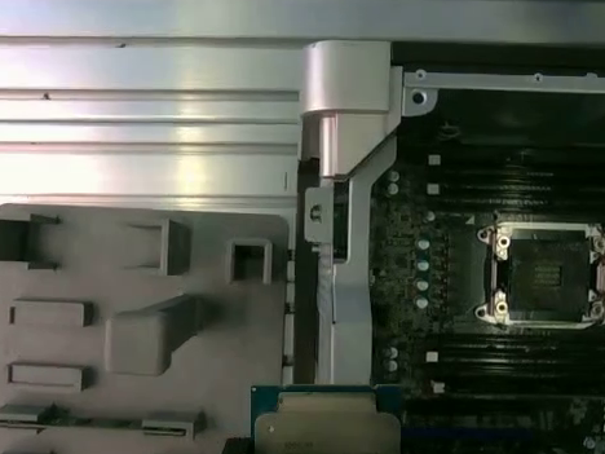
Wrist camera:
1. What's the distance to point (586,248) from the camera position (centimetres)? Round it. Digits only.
37
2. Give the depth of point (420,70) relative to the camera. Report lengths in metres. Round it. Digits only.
0.22
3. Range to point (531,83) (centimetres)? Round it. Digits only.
22
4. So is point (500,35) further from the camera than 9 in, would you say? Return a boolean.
true
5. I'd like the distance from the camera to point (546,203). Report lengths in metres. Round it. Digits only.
0.37
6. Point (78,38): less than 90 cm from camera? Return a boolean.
true
